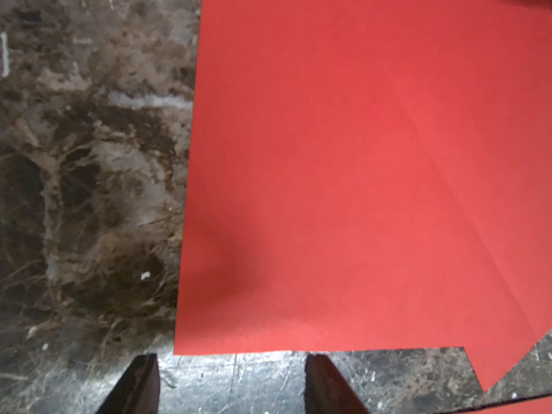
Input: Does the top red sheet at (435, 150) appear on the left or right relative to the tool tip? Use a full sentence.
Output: The top red sheet at (435, 150) is positioned to the gripper's right.
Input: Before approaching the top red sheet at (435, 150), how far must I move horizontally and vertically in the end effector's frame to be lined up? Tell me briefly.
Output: Go 3.5 inches right and 1.6 inches up.
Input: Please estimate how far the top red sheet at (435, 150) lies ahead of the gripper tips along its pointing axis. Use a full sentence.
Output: Along where the gripper points, the separation between its tips and the top red sheet at (435, 150) is 2.7 inches.
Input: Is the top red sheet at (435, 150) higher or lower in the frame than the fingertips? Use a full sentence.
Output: The top red sheet at (435, 150) is higher in the frame.
